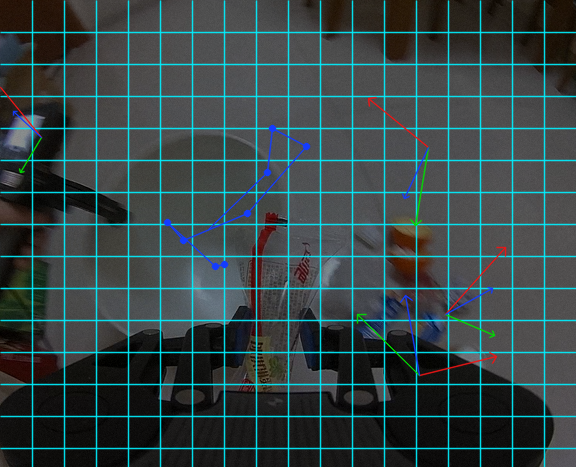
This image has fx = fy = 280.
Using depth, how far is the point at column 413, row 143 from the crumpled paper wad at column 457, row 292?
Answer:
Somewhere around 14.3 in.
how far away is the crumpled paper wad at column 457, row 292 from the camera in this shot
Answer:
18.0 in, roughly.
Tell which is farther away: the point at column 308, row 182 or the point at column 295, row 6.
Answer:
I think the point at column 295, row 6.
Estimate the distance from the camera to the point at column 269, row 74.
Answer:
Roughly 29.9 in from the viewpoint.
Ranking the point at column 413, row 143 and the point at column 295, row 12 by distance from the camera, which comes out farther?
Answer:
The point at column 295, row 12 is the more distant one.
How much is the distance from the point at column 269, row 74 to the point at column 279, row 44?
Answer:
They're about 7.5 in apart.
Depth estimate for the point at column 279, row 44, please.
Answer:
I'd estimate 32.5 in.
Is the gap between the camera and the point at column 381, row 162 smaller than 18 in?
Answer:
No.
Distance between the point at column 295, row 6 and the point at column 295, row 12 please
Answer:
About 3.3 in.
